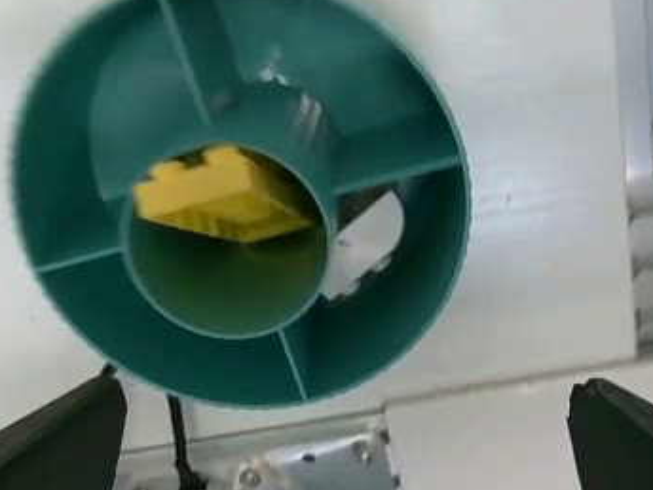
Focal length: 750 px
lateral delta fingertips to the yellow lego near [228, 196]
Round it. Reply in plain English.
Roughly 0.03 m left for the yellow lego near [228, 196].
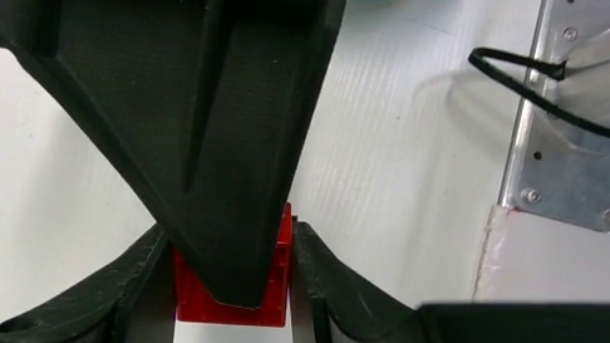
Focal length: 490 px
lateral delta fingertips to the red lego brick near [196, 304]
Round it. Reply in plain English.
Roughly 0.01 m left for the red lego brick near [196, 304].
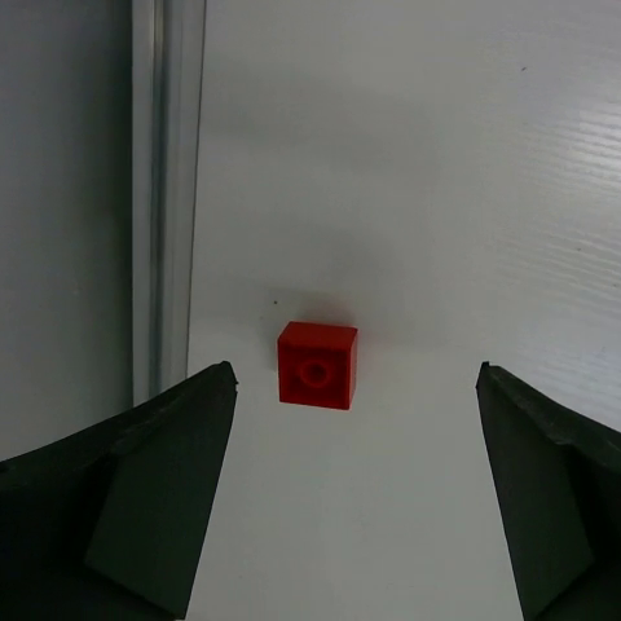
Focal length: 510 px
lateral delta fingertips to the red lego brick near [316, 352]
Round it. Reply in plain English.
Roughly 0.02 m left for the red lego brick near [316, 352].
